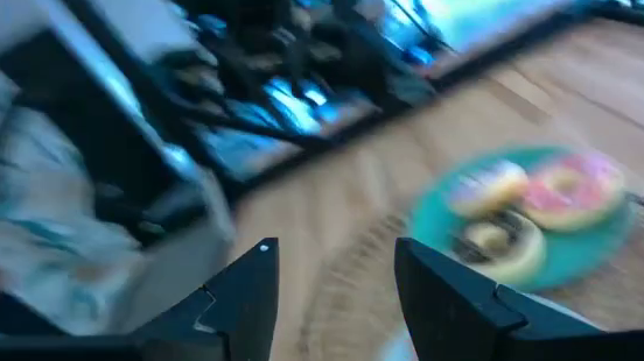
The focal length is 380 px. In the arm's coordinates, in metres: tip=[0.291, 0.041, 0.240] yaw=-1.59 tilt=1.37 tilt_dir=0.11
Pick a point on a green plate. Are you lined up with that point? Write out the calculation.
Green plate: pixel (607, 228)
Going straight down, the gripper lands: below the image
Gap right in the image ≈ 0.137 m
Gap up in the image ≈ 0.173 m
Image right, in the arm's axes = (cos(yaw), sin(yaw)) = (cos(-1.59), sin(-1.59)) = (-0.019, -1.000)
Image up, in the arm's axes = (-sin(yaw), cos(yaw)) = (1.000, -0.019)
Move = gap right × image right + gap up × image up = 0.137 × (-0.019, -1.000) + 0.173 × (1.000, -0.019) = (0.170, -0.140) m
New position = tip + move = (0.291, 0.041) + (0.170, -0.140) = (0.461, -0.099) m
Distance to move = √(0.170² + (-0.140)²) = 0.220 m
Lined up (within 0.02 m)? 0.220 ≥ 0.02, so no
